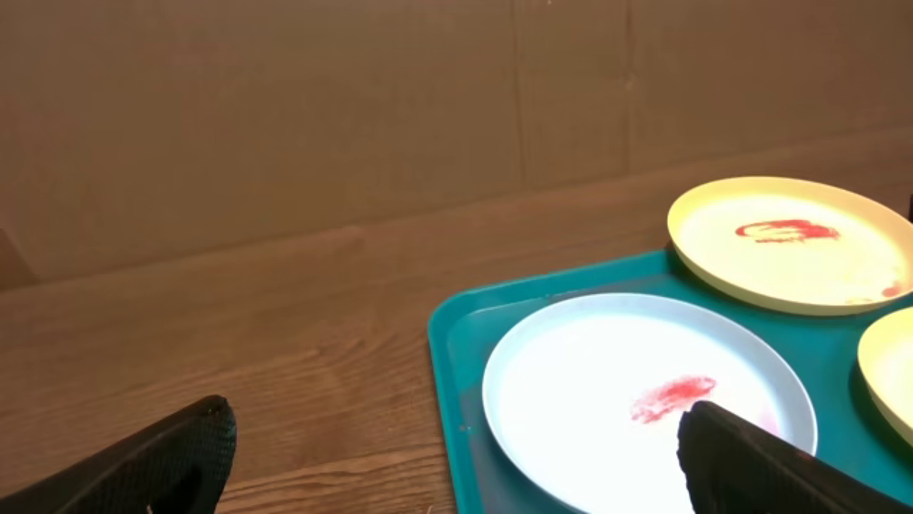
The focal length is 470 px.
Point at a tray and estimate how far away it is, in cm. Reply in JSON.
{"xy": [863, 449], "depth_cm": 24.8}
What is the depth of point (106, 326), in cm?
47.6
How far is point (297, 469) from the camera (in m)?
0.291
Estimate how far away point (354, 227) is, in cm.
60.1
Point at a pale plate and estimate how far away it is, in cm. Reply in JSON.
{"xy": [886, 344], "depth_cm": 28.8}
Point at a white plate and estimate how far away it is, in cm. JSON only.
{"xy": [614, 357], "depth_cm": 32.7}
